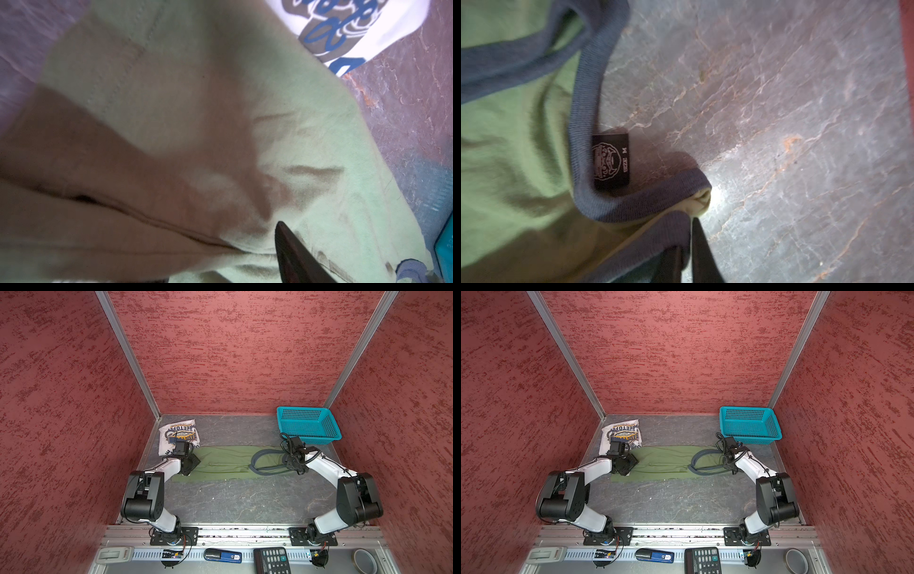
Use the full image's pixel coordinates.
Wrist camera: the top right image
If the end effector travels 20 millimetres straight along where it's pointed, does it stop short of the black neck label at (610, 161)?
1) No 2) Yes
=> 2)
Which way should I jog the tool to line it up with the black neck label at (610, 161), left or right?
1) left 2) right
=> 1)
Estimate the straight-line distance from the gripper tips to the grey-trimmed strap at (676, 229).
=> 0.5 inches.
